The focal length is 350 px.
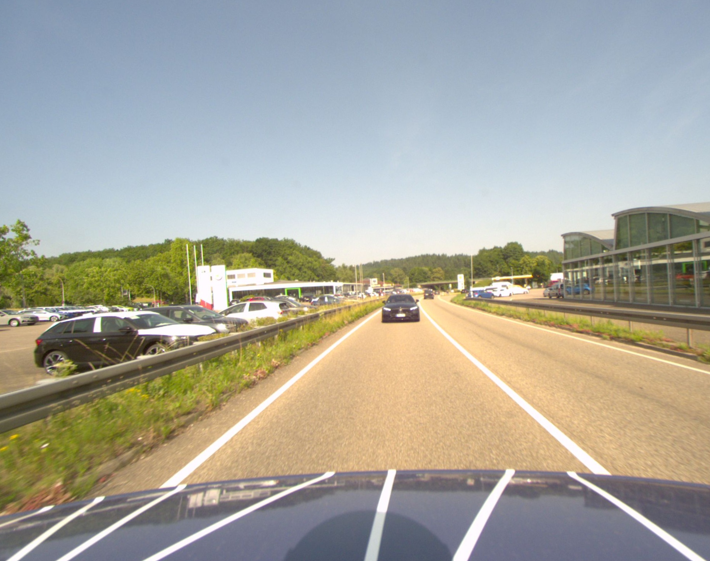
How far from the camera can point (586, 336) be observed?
34.0 ft

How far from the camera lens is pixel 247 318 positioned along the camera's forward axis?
16.9 m

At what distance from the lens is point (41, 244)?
51.5 metres

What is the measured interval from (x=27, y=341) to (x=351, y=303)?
1709 centimetres

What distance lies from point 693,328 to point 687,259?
23.5 metres

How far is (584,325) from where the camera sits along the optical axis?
1221 centimetres

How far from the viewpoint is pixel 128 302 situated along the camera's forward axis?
270ft

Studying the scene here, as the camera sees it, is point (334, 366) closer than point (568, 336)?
Yes

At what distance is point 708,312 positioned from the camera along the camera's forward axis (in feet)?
48.4

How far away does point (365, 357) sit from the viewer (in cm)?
907

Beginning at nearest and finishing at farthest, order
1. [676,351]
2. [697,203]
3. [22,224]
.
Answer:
[676,351], [697,203], [22,224]

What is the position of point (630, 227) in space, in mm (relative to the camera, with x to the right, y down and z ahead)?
(18929, -3611, 22154)

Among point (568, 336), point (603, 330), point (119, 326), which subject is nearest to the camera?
point (119, 326)

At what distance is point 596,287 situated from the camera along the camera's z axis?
92.6 ft

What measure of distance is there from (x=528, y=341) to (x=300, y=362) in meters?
6.85

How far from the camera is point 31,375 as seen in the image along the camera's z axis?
10.4 meters

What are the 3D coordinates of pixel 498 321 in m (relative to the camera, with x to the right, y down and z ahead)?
(7.27, 2.08, 16.78)

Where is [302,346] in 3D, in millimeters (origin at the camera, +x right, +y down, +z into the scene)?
(-1404, 1875, 9946)

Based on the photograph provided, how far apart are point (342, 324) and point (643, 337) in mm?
11079

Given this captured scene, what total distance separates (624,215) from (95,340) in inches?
1153

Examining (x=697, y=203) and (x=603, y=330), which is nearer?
(x=603, y=330)

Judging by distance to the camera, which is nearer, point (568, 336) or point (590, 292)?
point (568, 336)

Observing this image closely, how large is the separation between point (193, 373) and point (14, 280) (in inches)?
1965
